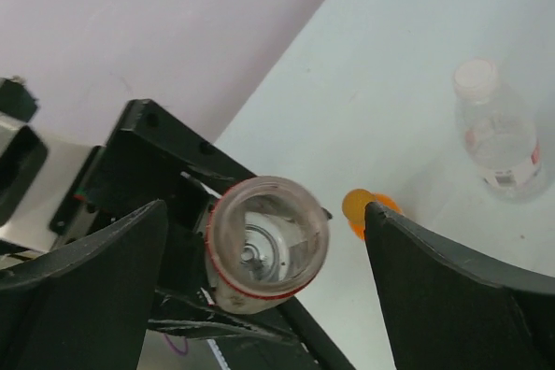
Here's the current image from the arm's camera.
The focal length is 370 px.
Question: How far forward until the jaws are level with the white cap located at 476,79, in m? Number only.
Answer: 0.150

Question: Estimate the left/right move needed to align the gripper with the label located at 513,177. Report lengths in m. Number only. Use signs: + is right.
Answer: +0.255

Question: Forward gap along the tool axis between gripper tips and the label located at 513,177, in m? Number only.
Answer: 0.145

Question: How far do I shift left or right to line up with the bottle located at 497,127, in m? Number only. Positive means right.
Answer: +0.203

Question: How far is the white cap located at 476,79 laterally from where the fingertips are, in m? Number only. Use signs: + is right.
Answer: +0.164

